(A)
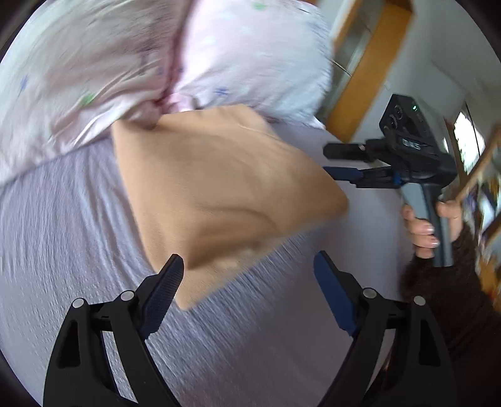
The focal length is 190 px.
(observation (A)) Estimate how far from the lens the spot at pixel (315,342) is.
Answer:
Approximately 143 millimetres.
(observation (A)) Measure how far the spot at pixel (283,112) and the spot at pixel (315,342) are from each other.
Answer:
Approximately 492 millimetres.
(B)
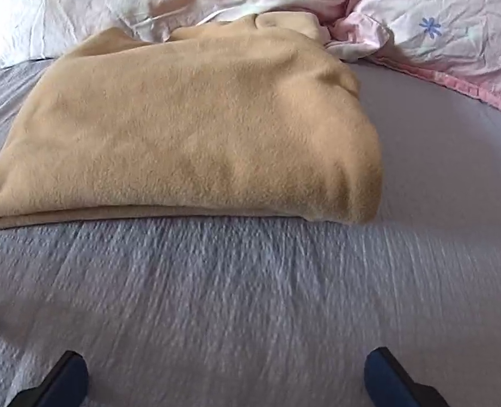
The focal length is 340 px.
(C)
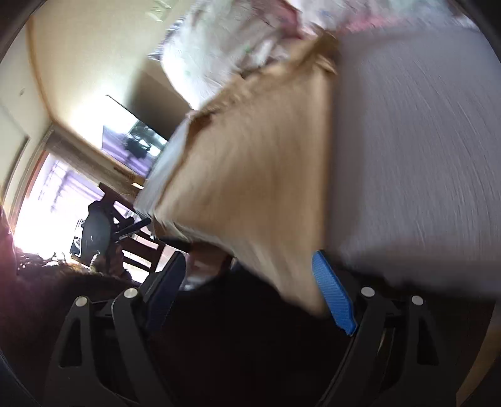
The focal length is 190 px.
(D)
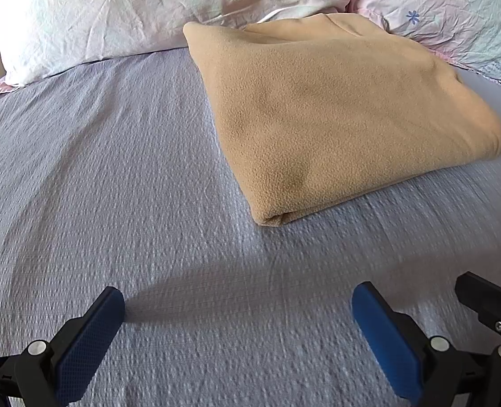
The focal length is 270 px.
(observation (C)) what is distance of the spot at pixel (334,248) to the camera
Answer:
Approximately 125 millimetres.
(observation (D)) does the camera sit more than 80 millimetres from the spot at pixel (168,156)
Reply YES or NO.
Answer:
YES.
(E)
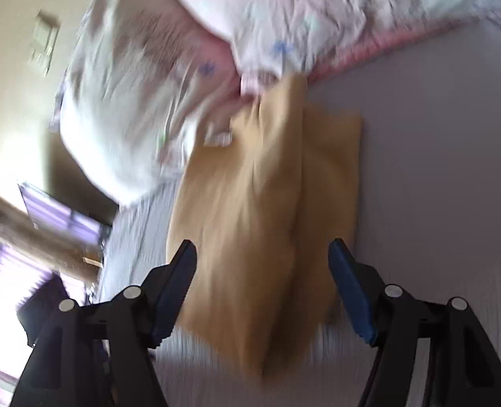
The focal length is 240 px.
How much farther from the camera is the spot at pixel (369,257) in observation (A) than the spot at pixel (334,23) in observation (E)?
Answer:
69 millimetres.
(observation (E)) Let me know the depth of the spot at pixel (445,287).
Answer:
Approximately 103 millimetres.
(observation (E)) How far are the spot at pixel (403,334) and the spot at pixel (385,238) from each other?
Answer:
Approximately 103 millimetres.
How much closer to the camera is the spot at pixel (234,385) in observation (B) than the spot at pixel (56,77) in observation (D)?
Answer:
171 millimetres.
